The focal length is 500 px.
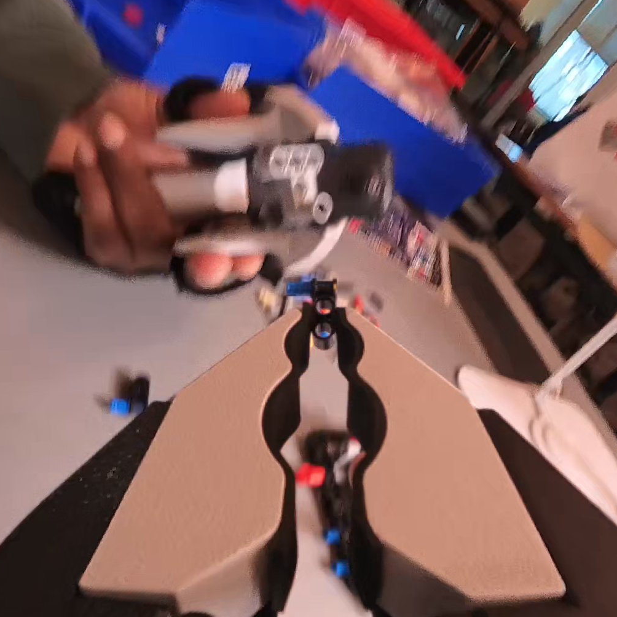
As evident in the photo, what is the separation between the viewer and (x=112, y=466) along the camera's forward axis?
8.1cm

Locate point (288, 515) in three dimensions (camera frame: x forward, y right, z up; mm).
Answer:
(72, -3, -31)

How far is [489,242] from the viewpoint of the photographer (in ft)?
2.622

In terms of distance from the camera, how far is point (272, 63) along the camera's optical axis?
58.0 centimetres

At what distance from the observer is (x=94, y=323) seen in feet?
0.849

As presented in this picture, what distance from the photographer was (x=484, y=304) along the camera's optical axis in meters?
0.614

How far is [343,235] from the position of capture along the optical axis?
1.688 ft

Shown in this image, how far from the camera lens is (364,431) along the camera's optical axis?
0.336ft

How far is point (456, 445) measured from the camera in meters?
0.083

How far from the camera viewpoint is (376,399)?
0.096m
